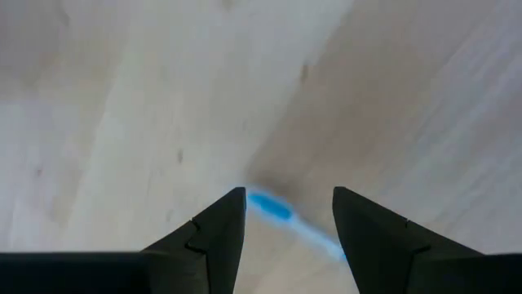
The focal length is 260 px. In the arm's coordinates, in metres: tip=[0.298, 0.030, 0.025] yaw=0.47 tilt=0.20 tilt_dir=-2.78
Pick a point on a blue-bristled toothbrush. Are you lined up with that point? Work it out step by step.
Blue-bristled toothbrush: pixel (276, 211)
Spot straight below the gripper: (294, 166)
Gap right in the picture ≈ -0.009 m
Gap up in the picture ≈ -0.026 m
Picture right, in the arm's axes = (cos(yaw), sin(yaw)) = (cos(0.47), sin(0.47)) = (0.892, 0.453)
Picture up, in the arm's axes = (-sin(yaw), cos(yaw)) = (-0.453, 0.892)
Move = gap right · picture right + gap up · picture up = -0.009 · (0.892, 0.453) + (-0.026) · (-0.453, 0.892) = (0.004, -0.027) m
Goal = tip + move = (0.298, 0.030) + (0.004, -0.027) = (0.302, 0.003) m
Length of the move = √(0.004² + (-0.027)²) = 0.027 m
Lined up (within 0.02 m)? 0.027 ≥ 0.02, so no
